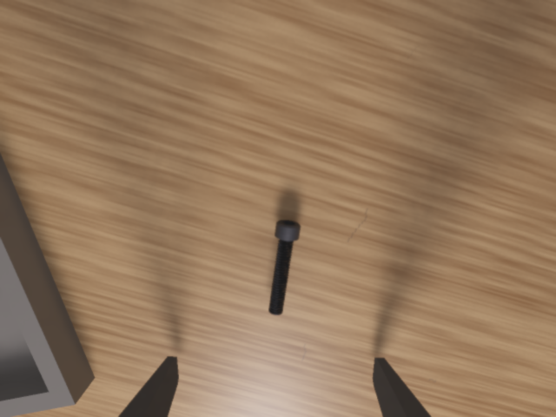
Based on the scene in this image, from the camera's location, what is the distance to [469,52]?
94 mm

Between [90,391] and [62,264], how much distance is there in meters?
0.050

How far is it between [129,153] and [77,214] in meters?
0.027

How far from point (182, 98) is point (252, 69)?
22 mm

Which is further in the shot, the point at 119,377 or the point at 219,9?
the point at 119,377

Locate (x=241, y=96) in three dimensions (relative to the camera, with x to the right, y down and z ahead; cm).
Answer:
(-1.1, -3.3, 9.7)

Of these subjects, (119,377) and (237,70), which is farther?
(119,377)

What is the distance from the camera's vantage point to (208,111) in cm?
9.8

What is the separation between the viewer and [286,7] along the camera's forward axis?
0.300ft

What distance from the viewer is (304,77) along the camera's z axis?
9.6 cm

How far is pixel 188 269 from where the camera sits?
11.1 cm

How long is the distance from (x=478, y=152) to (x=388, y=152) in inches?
1.06

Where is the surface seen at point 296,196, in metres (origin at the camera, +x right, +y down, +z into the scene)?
(0.006, -0.004, 0.104)

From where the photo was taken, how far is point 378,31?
0.304 feet

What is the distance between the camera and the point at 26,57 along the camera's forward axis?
95mm

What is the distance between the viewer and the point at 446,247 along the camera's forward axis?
0.108 metres

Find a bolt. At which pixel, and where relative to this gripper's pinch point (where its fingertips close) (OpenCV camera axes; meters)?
(282, 262), offset (0.002, -0.038, -0.011)
